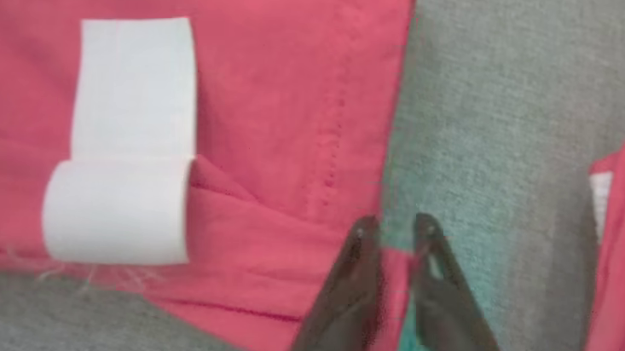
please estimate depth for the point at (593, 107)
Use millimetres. ~123 mm
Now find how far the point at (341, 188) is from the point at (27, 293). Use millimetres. ~82 mm
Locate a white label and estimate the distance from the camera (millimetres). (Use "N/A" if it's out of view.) (133, 135), 113 mm
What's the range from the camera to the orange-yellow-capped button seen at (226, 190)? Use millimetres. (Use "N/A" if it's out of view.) N/A
